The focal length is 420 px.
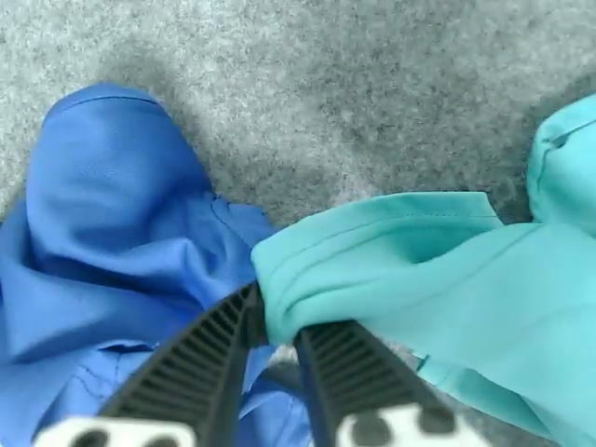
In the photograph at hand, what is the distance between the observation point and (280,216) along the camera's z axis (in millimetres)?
215

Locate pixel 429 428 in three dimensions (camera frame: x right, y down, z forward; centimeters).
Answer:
(2.3, 3.6, 7.3)

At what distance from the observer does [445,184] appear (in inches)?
8.11

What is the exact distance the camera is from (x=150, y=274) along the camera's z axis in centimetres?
15.7

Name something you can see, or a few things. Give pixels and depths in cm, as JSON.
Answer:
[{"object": "blue shirt", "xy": [113, 234], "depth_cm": 15.6}]

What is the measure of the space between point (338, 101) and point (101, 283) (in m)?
0.132

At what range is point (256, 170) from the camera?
0.212m

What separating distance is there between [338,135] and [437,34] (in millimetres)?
63

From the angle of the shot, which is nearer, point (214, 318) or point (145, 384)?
point (145, 384)

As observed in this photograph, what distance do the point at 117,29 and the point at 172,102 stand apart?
43 mm

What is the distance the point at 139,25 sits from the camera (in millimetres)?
205

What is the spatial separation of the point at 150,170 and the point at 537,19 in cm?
18.4

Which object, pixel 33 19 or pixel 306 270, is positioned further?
pixel 33 19

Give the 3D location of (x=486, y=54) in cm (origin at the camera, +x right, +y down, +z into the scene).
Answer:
(8.8, -7.8, 19.4)

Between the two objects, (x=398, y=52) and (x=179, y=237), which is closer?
(x=179, y=237)

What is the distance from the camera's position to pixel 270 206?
0.705ft

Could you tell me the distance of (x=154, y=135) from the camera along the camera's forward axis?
17.8 centimetres

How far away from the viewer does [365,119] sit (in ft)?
0.668
